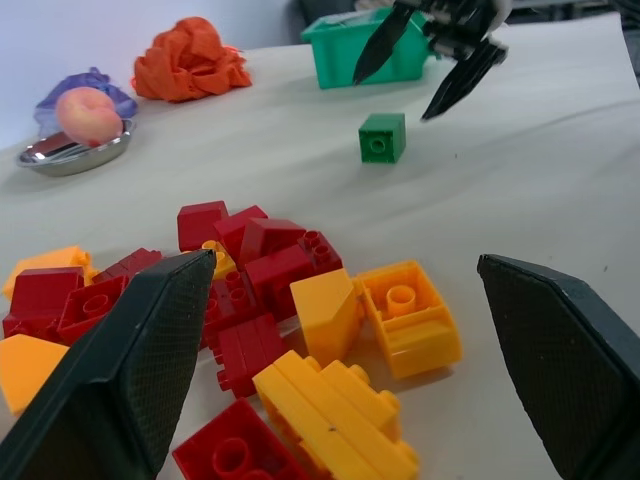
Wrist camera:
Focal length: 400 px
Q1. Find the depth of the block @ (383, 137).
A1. Roughly 33.4 cm

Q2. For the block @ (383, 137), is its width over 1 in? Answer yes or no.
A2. Yes

